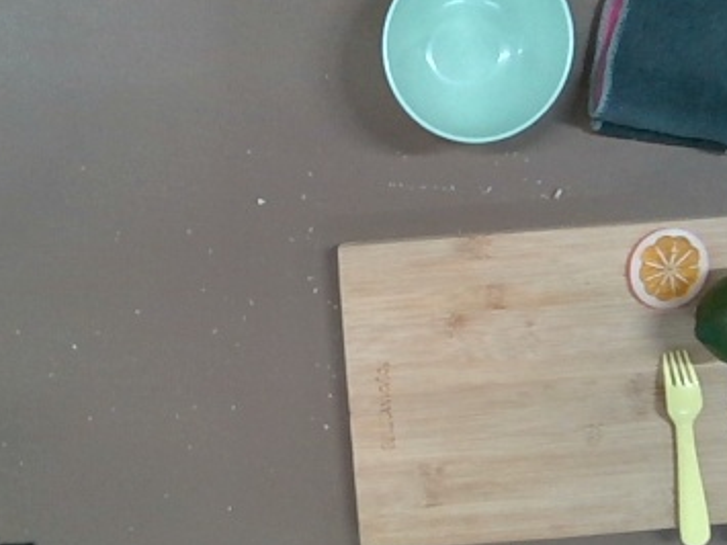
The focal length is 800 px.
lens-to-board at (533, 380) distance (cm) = 58.2
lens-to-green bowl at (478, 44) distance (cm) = 53.8
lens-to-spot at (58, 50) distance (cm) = 53.8
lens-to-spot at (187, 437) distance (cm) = 59.5
